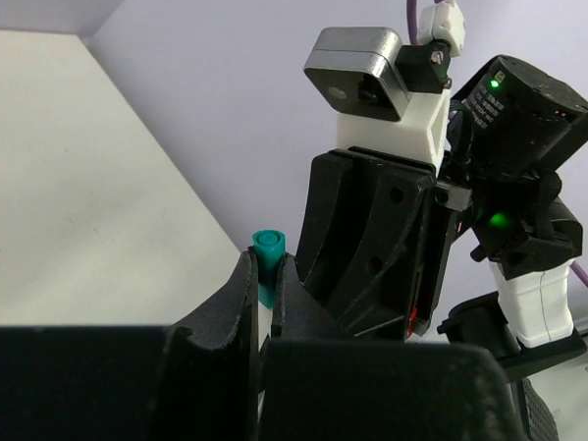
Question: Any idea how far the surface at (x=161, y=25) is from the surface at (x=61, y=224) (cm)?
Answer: 43.6 centimeters.

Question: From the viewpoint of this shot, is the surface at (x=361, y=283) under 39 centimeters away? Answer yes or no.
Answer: Yes.

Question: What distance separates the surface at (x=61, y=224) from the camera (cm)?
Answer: 49.9 centimeters.

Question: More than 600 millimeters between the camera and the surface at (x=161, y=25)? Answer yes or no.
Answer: Yes.

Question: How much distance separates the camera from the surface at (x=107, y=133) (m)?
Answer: 0.653 meters.

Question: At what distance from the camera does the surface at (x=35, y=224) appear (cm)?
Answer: 46.9 centimeters.

